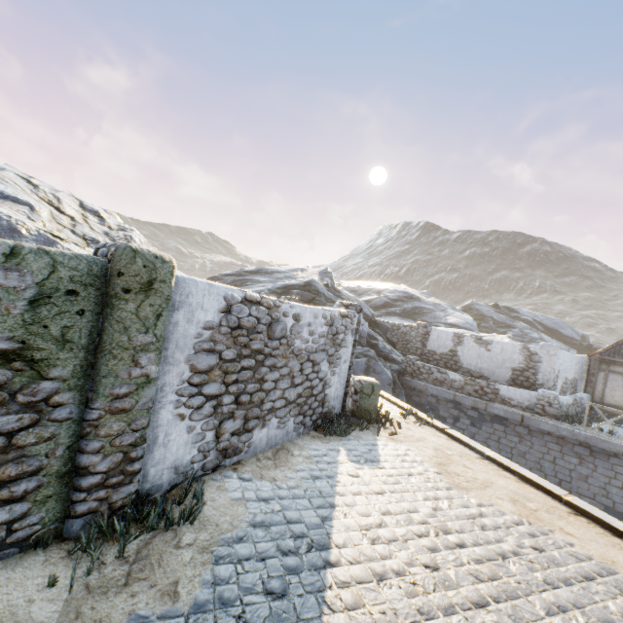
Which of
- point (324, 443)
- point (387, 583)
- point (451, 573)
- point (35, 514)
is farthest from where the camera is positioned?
point (324, 443)

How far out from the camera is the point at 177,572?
3.17 m

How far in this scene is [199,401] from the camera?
4.59 meters

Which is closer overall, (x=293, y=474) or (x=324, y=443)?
(x=293, y=474)

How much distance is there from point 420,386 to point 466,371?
100 inches

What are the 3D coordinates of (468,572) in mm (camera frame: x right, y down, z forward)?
(1955, 3250, 3873)

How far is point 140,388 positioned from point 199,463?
180cm

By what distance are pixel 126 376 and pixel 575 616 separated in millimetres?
5749

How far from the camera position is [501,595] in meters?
3.62

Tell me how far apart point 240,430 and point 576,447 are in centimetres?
1399

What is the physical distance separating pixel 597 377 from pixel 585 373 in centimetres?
72

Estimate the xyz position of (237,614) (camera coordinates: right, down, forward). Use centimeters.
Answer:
(-68, 279, 286)

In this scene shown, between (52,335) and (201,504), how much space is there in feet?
9.41

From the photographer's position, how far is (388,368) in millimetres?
17312

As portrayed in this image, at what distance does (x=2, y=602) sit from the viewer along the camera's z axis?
8.63 feet

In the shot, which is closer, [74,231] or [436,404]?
[74,231]

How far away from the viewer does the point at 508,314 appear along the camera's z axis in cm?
3584

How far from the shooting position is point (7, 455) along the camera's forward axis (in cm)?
289

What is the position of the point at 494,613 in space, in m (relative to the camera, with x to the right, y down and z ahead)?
(1.98, 3.26, 3.36)

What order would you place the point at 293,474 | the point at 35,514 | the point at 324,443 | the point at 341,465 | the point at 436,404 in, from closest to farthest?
the point at 35,514
the point at 293,474
the point at 341,465
the point at 324,443
the point at 436,404

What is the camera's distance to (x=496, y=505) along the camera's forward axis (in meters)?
5.57

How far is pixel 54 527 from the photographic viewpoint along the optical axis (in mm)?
3301

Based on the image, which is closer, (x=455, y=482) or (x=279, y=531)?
(x=279, y=531)
